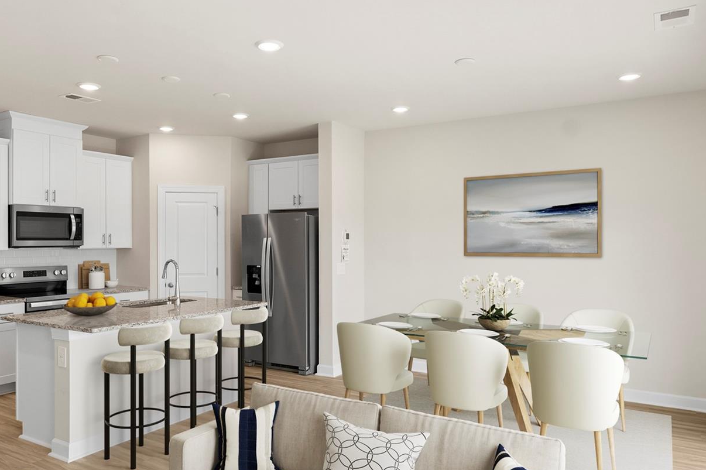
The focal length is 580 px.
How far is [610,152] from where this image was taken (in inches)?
208

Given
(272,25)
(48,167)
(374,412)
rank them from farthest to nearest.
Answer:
(48,167)
(272,25)
(374,412)

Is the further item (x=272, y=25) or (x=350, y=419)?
(x=272, y=25)

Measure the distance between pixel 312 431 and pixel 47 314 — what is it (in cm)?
266

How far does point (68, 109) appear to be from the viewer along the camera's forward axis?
17.2 ft

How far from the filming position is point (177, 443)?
2.38 meters

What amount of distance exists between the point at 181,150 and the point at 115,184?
2.76 ft

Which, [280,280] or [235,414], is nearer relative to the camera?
[235,414]

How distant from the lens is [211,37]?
347cm

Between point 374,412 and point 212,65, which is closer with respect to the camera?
point 374,412

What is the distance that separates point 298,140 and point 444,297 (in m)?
2.56

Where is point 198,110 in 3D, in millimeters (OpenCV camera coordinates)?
(-1441, -1150, 5333)

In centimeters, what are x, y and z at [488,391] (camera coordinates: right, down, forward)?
(81, 95, 355)

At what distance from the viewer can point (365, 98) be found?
5.01 meters

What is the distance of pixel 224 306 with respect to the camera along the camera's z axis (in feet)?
15.5

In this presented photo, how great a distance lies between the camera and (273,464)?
2541 mm

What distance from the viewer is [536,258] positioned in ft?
18.2

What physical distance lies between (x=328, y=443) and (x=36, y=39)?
290cm

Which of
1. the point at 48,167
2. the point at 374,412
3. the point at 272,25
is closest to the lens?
the point at 374,412

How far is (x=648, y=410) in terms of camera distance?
496 cm

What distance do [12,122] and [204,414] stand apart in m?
3.33

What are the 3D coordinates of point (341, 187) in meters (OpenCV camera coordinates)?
(-0.14, -0.49, 6.08)

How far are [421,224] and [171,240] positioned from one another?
2.83m
